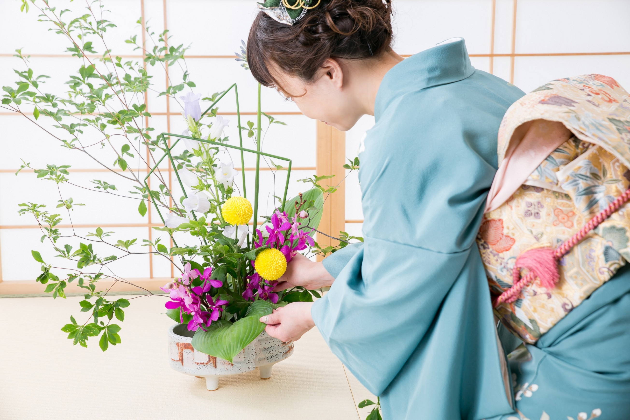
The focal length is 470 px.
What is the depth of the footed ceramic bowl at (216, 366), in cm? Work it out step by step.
Edge pixels: (168, 341), (292, 352)
Physical span ≈ 31.4 cm
Apparent span = sqrt((292 - 168)^2 + (352 - 341)^2) = 124 px
Depth = focal length * physical span / apparent span = 470 * 31.4 / 124 = 119.0 cm
